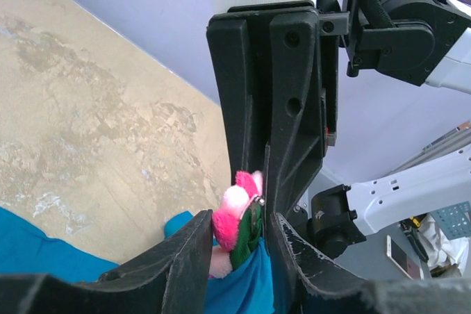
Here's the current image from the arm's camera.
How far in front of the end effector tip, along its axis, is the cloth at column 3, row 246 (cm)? 4.9
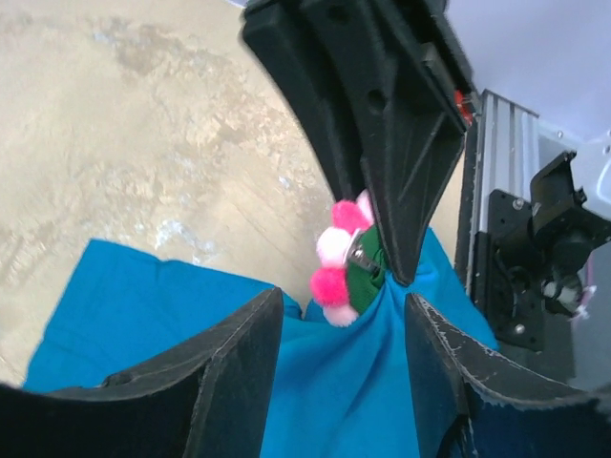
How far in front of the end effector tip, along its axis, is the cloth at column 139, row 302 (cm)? 9.6
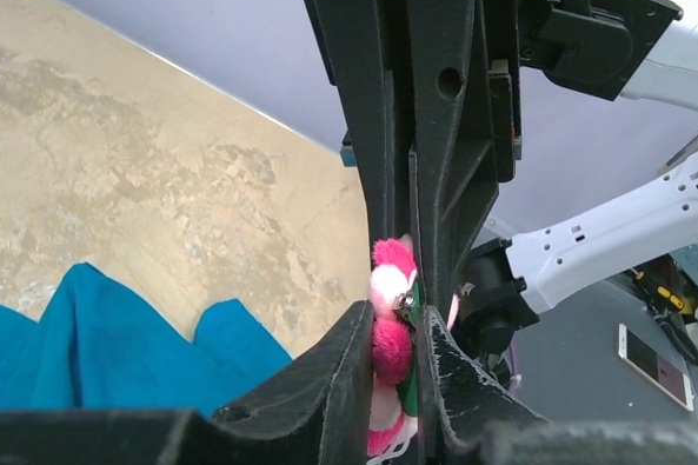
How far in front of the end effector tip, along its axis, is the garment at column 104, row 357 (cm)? 6.5
